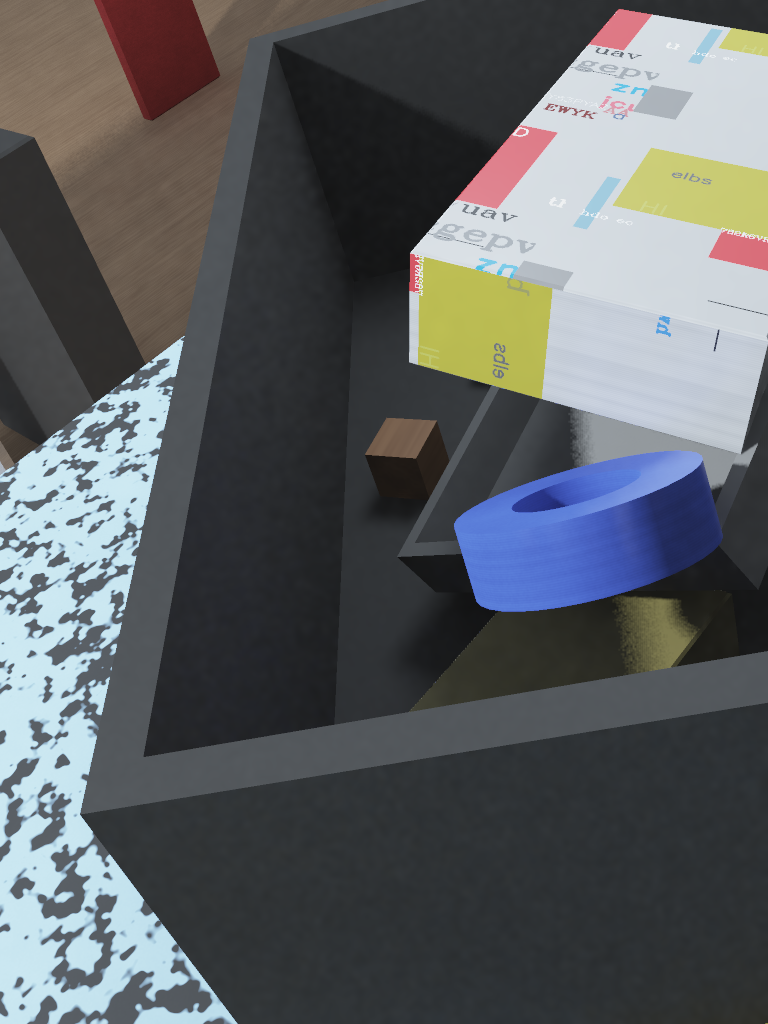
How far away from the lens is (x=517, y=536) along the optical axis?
278 mm

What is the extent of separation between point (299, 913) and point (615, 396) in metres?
0.150

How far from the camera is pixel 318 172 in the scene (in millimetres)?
550

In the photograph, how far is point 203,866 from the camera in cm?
25.2

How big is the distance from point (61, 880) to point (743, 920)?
215mm

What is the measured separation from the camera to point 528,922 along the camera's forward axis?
26.5 centimetres

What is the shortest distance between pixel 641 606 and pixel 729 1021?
11.0cm

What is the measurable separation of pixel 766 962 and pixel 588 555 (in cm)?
9.8

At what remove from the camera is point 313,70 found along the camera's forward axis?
0.519m

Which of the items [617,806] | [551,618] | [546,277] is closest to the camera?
[617,806]

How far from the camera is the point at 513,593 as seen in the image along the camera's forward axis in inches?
11.19

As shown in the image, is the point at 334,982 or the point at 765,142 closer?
the point at 334,982

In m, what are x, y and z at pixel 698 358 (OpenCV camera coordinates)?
(0.076, -0.037, 0.304)

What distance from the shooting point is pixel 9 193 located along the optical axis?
1.486 metres

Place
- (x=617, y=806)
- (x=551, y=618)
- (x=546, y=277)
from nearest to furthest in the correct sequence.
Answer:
(x=617, y=806), (x=546, y=277), (x=551, y=618)

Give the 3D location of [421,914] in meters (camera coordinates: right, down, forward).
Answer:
(0.008, 0.085, 0.264)

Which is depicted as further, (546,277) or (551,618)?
(551,618)

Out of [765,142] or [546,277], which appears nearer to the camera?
[546,277]

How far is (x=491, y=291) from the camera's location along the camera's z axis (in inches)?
12.55

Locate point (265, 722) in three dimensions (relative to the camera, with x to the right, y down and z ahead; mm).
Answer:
(-31, 55, 326)

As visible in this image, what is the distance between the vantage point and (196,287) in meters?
0.379

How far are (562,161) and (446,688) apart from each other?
0.152 metres

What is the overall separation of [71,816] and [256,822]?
0.183 meters
